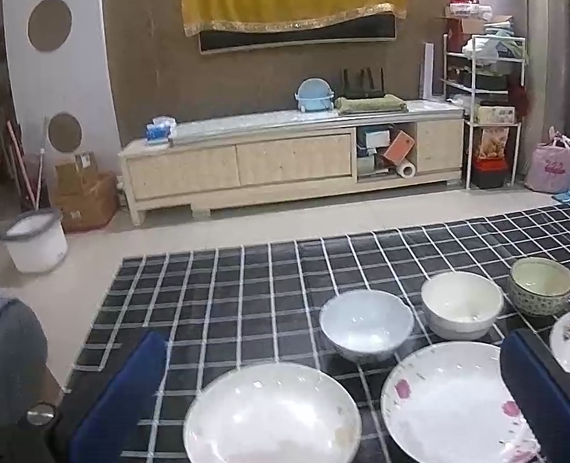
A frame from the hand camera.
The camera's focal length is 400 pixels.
The distance from the camera to the spot at (132, 346) is 10.3 cm.
The distance from the camera to the spot at (534, 162) is 179.6 cm.
The distance from the camera to the spot at (58, 426) is 7.1 cm.
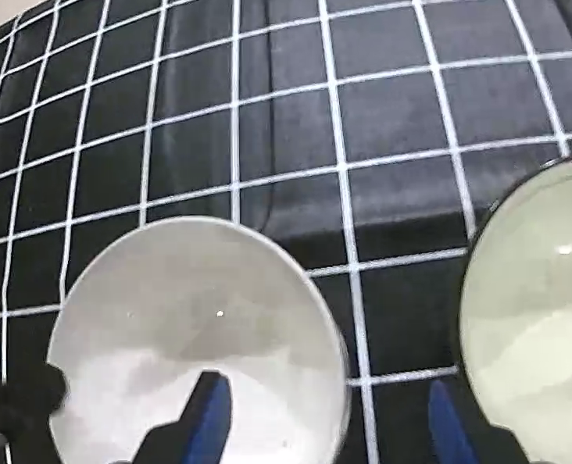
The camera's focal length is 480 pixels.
The distance from the camera to the spot at (169, 455) is 8.4 cm.
The distance from the camera to the spot at (281, 134) is 22.6 cm.
The distance from the camera to the spot at (48, 398) is 13.7 cm.
